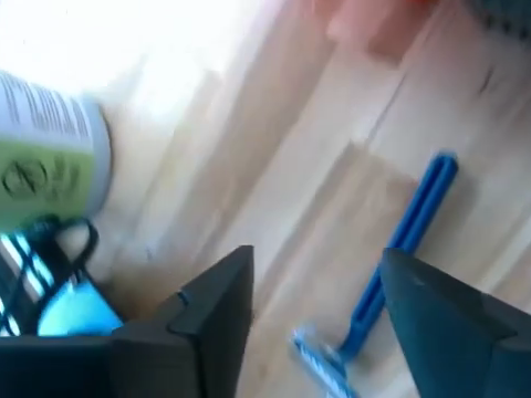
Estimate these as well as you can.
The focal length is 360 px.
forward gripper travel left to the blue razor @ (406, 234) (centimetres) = 6
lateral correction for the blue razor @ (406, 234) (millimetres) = 48 right
